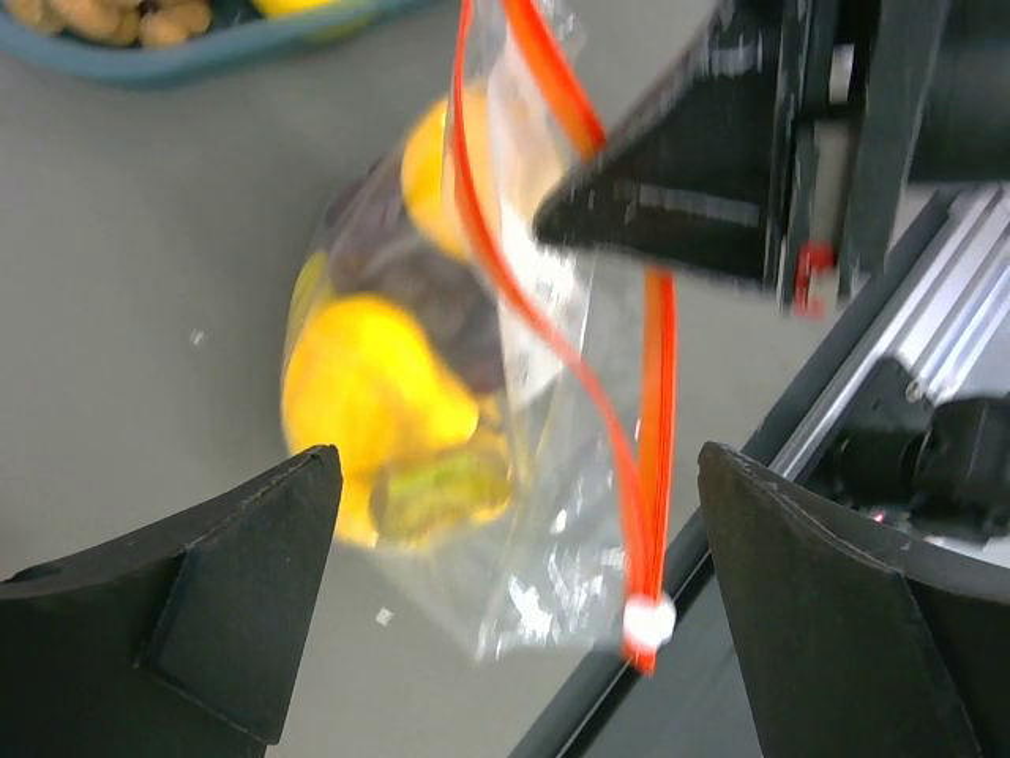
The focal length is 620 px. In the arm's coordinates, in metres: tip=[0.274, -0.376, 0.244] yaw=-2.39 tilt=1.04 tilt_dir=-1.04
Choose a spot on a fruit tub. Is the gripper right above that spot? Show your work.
Fruit tub: pixel (240, 38)
Where the gripper would land: (433, 459)
Error right in the image ≈ -0.084 m
Error up in the image ≈ 0.187 m
Image right, in the arm's axes = (cos(yaw), sin(yaw)) = (cos(-2.39), sin(-2.39)) = (-0.731, -0.683)
Image up, in the arm's axes = (-sin(yaw), cos(yaw)) = (0.683, -0.731)
Move = error right × image right + error up × image up = -0.084 × (-0.731, -0.683) + 0.187 × (0.683, -0.731) = (0.189, -0.079) m
New position = tip + move = (0.274, -0.376) + (0.189, -0.079) = (0.463, -0.455) m
Length of the move = √(0.189² + (-0.079)²) = 0.205 m
Lined up (within 0.02 m)? 0.205 ≥ 0.02, so no
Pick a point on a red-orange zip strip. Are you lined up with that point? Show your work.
Red-orange zip strip: pixel (647, 477)
Where the gripper would land: (433, 459)
Error right in the image ≈ 0.058 m
Error up in the image ≈ -0.006 m
Image right, in the arm's axes = (cos(yaw), sin(yaw)) = (cos(-2.39), sin(-2.39)) = (-0.731, -0.683)
Image up, in the arm's axes = (-sin(yaw), cos(yaw)) = (0.683, -0.731)
Move = error right × image right + error up × image up = 0.058 × (-0.731, -0.683) + (-0.006) × (0.683, -0.731) = (-0.046, -0.035) m
New position = tip + move = (0.274, -0.376) + (-0.046, -0.035) = (0.228, -0.411) m
Length of the move = √((-0.046)² + (-0.035)²) = 0.058 m
Lined up (within 0.02 m)? 0.058 ≥ 0.02, so no
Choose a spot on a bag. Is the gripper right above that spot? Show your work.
Bag: pixel (478, 446)
Where the gripper would land: (433, 459)
Error right in the image ≈ 0.015 m
Error up in the image ≈ 0.005 m
Image right, in the arm's axes = (cos(yaw), sin(yaw)) = (cos(-2.39), sin(-2.39)) = (-0.731, -0.683)
Image up, in the arm's axes = (-sin(yaw), cos(yaw)) = (0.683, -0.731)
Move = error right × image right + error up × image up = 0.015 × (-0.731, -0.683) + 0.005 × (0.683, -0.731) = (-0.008, -0.014) m
New position = tip + move = (0.274, -0.376) + (-0.008, -0.014) = (0.266, -0.390) m
Length of the move = √((-0.008)² + (-0.014)²) = 0.016 m
Lined up (within 0.02 m)? 0.016 < 0.02, so yes
